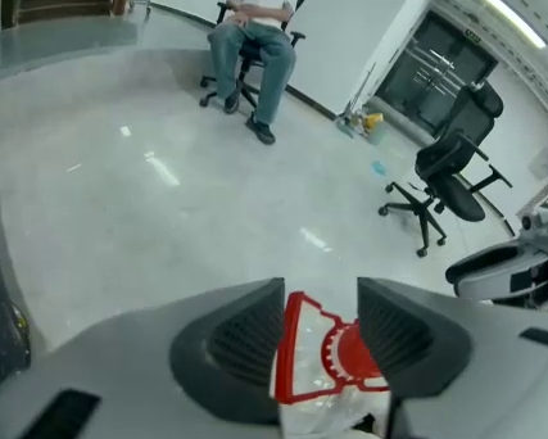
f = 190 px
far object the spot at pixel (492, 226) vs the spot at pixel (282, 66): the spot at pixel (492, 226)
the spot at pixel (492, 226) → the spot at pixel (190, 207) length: 4.190 m
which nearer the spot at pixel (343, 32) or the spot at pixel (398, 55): the spot at pixel (343, 32)
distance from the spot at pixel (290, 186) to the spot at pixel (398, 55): 4.269 m
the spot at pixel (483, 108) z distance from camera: 0.664 m
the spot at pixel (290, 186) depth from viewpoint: 1.052 m
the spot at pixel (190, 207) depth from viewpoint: 0.793 m
